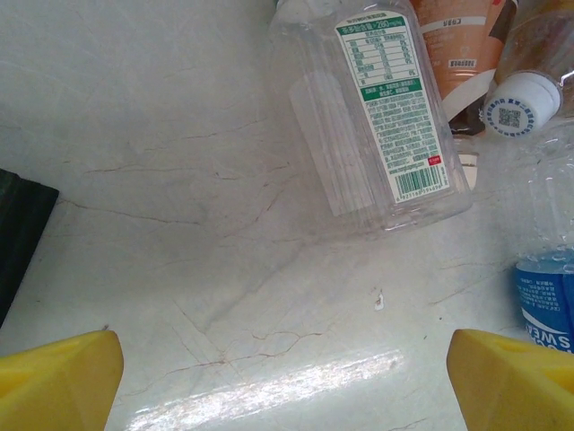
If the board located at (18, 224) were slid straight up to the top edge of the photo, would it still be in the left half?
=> Yes
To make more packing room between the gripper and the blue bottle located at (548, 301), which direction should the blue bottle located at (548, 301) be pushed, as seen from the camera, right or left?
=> Right
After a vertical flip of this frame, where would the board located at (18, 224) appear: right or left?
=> Left
